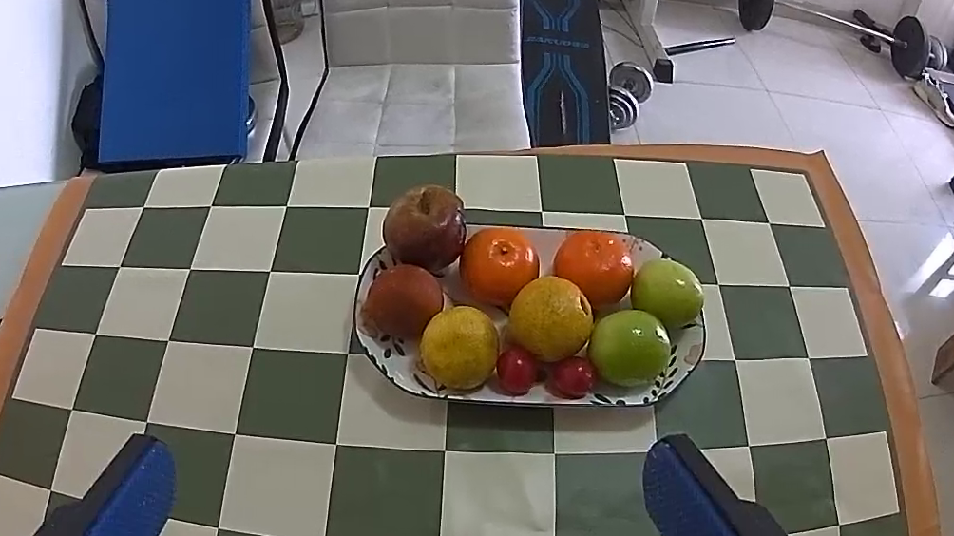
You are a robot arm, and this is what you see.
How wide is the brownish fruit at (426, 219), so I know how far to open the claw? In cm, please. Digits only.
6.2

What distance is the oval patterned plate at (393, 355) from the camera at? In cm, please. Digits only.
44.1

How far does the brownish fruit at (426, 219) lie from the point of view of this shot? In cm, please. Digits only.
43.4

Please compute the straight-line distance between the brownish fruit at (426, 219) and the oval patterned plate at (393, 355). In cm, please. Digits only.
10.6

